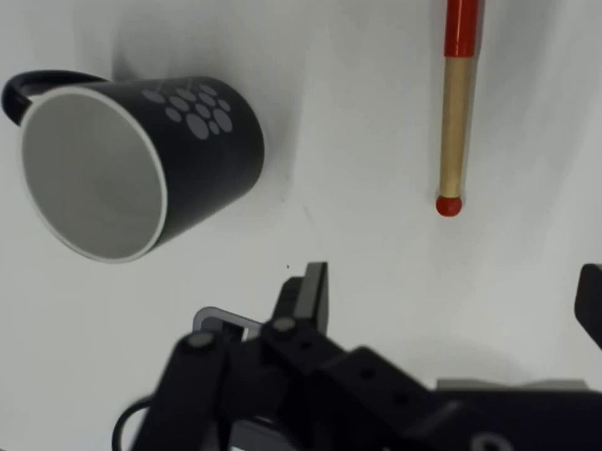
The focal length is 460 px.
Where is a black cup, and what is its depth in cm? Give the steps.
Location: (184, 162)
Edge pixels: (127, 261), (135, 81)
Size in the image = √((135 − 127)² + (261 − 81)²) = 180 px
Physical size ≈ 8.4 cm
Distance from the camera = focal length × physical size / size in the image = 460 × 8.4 / 180 = 21.5 cm
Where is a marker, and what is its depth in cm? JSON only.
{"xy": [457, 106], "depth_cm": 24.0}
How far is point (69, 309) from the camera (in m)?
0.38
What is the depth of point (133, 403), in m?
0.39
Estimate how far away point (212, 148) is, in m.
0.23
